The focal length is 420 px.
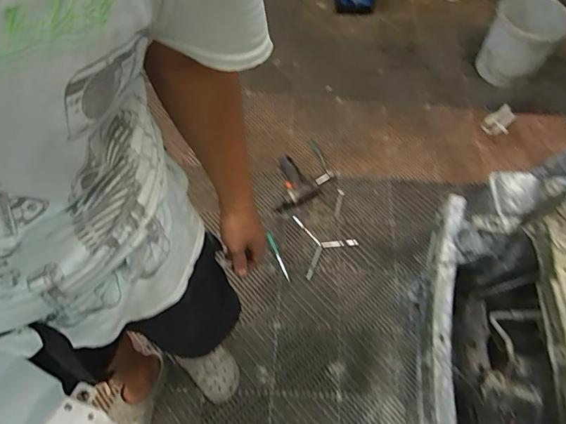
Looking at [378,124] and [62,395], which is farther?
[378,124]

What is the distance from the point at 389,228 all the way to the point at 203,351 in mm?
898

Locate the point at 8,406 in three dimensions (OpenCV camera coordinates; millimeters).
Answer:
(-331, 236, 531)

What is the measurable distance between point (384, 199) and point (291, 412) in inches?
31.48

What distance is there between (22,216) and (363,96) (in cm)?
169.8

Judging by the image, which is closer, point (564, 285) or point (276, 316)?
point (564, 285)

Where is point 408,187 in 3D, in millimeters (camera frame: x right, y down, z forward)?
(485, -93, 1560)

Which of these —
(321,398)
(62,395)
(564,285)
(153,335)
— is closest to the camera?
(62,395)

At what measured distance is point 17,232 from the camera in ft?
0.987

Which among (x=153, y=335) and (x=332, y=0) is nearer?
(x=153, y=335)

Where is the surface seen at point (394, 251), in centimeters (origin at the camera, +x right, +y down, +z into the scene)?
(39.8, 14.1, 144.3)

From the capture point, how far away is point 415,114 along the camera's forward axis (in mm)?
1767

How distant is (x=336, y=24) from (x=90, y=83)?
1.967 meters

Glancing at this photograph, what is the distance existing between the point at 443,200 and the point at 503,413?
1.012 meters

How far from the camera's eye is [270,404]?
1217mm

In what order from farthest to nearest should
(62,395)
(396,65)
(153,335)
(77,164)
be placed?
1. (396,65)
2. (153,335)
3. (62,395)
4. (77,164)

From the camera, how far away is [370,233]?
58.38 inches

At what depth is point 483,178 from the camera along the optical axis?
155.0cm

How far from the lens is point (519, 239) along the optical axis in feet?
2.806

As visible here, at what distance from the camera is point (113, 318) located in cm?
53.5

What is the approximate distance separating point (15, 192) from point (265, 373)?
1103mm

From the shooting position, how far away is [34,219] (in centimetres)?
30.4

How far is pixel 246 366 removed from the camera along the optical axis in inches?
49.76
